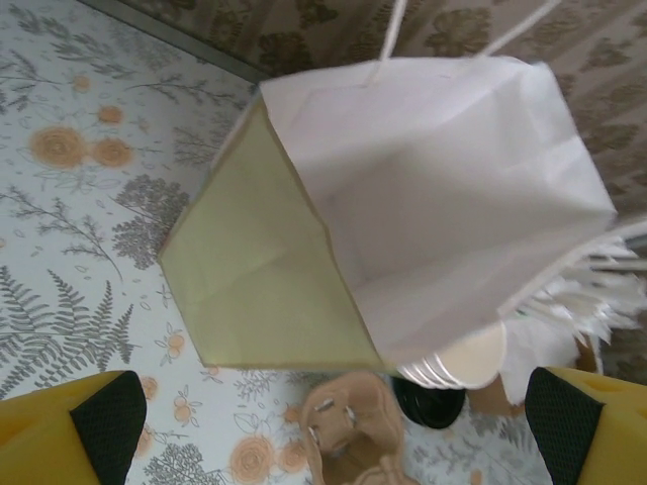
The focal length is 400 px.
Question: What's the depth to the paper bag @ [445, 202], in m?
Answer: 0.348 m.

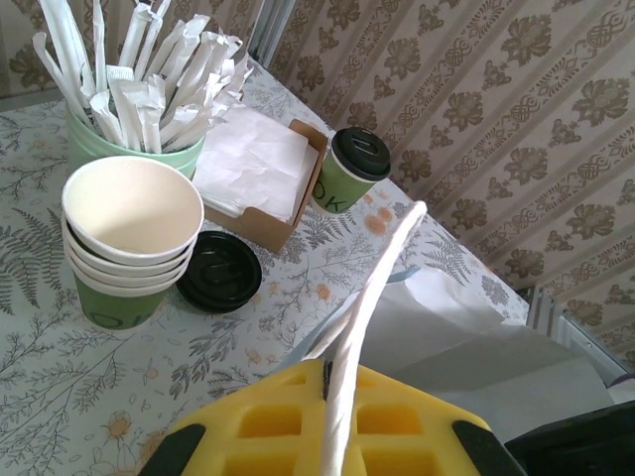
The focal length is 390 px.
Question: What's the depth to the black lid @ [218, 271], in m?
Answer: 0.419 m.

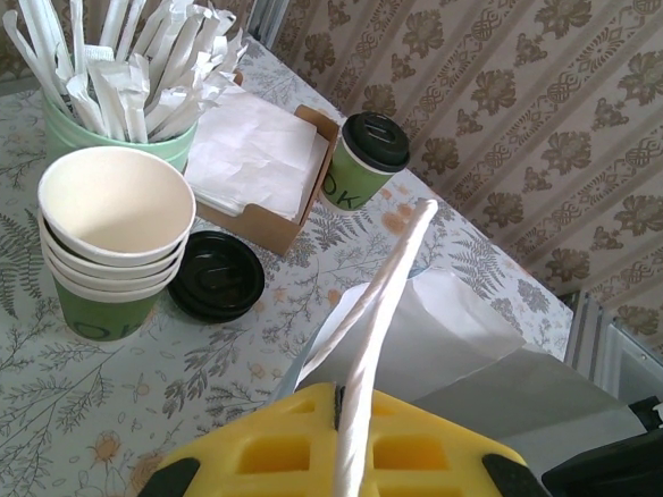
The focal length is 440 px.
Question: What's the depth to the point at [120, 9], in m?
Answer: 0.323 m.

